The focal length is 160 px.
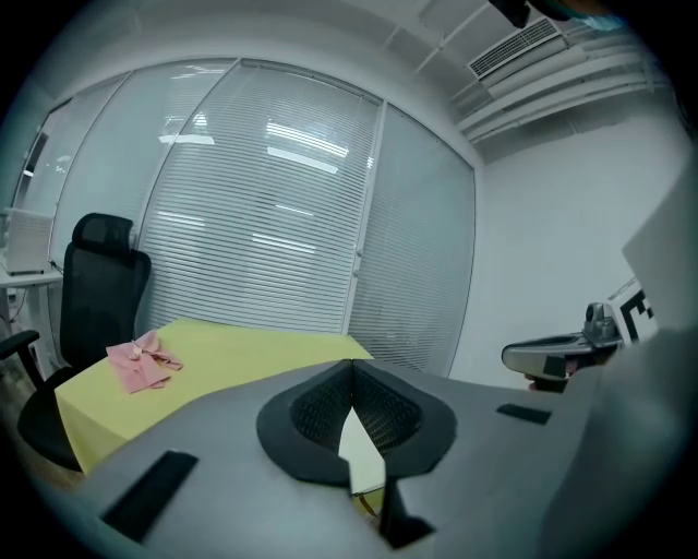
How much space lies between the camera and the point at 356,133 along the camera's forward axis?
0.785 metres

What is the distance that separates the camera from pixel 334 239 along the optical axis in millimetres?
768

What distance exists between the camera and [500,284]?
105.2cm

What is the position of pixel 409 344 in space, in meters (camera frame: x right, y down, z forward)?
(0.387, 0.428, 1.000)

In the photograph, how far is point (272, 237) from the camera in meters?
0.658

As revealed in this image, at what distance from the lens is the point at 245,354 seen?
41.7 centimetres

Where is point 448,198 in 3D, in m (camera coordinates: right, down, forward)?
(0.774, -0.637, 1.106)

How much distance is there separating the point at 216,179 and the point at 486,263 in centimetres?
188.1

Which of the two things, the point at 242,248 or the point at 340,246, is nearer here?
the point at 242,248

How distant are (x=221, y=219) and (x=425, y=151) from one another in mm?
1409

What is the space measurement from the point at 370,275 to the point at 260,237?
563 mm

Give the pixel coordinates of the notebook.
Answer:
(359, 450)

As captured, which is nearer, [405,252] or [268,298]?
[268,298]

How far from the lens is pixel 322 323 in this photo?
760 mm

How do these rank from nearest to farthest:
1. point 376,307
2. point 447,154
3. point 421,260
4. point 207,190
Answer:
point 207,190, point 376,307, point 421,260, point 447,154

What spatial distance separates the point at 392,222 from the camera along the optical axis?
906mm

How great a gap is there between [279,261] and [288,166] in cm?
45.6

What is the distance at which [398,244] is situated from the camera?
3.048 ft
